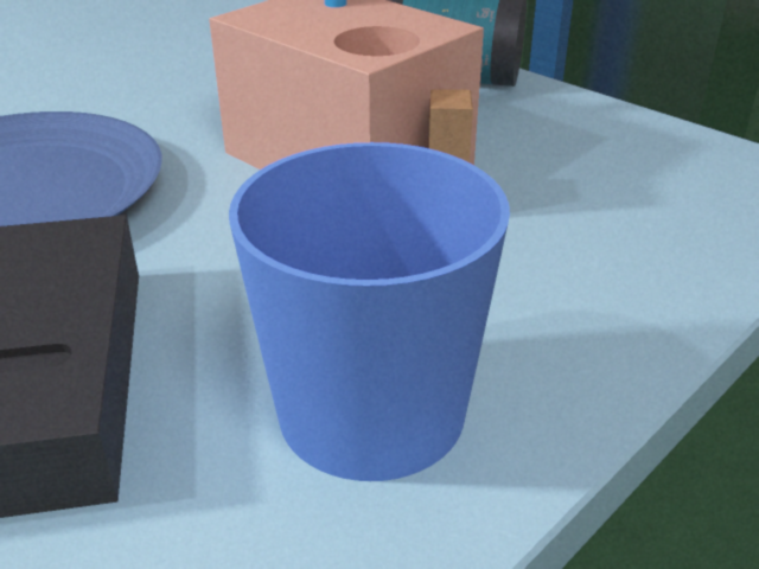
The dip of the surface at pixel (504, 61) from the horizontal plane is 84 deg.
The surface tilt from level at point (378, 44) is 90 deg.
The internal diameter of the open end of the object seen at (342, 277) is 3 in.
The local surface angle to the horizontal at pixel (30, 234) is 0 deg.
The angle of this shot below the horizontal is 36 deg.
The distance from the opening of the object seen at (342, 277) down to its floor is 3 in.
